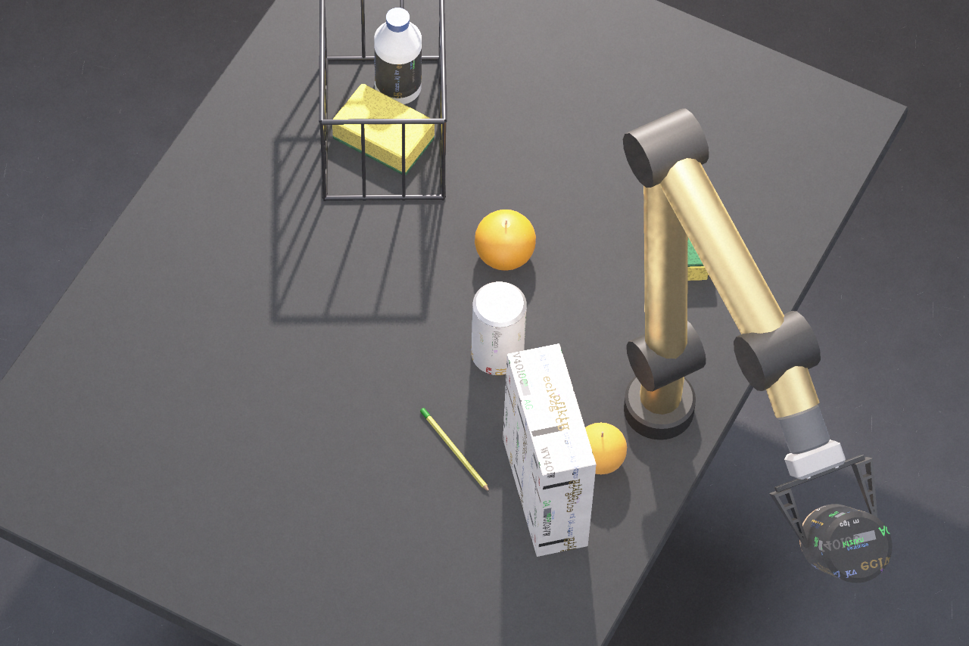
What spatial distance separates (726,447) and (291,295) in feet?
2.914

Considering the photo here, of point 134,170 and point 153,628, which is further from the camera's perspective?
point 134,170

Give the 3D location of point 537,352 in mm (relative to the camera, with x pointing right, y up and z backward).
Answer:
(63, -35, -3698)

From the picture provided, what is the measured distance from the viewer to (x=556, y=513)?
369.7 cm

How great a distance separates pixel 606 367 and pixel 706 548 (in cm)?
65.6

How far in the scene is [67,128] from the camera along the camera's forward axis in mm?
4872

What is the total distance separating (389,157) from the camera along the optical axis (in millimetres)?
4060

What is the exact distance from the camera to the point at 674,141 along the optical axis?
11.353 feet

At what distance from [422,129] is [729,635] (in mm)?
891

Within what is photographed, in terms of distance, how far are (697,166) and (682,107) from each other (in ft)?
2.225

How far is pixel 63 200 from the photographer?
4.800 meters

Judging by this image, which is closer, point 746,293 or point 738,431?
point 746,293

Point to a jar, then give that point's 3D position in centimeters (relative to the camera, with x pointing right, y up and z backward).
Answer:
(846, 543), at (39.7, -24.2, -342.8)

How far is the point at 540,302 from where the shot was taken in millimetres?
3975

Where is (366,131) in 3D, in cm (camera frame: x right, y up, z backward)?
(-15.3, 24.8, -406.2)

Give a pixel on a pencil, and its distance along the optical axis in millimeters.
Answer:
[454,448], 3850 millimeters

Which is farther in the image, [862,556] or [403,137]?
[403,137]

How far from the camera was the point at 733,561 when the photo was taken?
14.728 ft

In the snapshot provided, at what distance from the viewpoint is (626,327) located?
12.983 feet
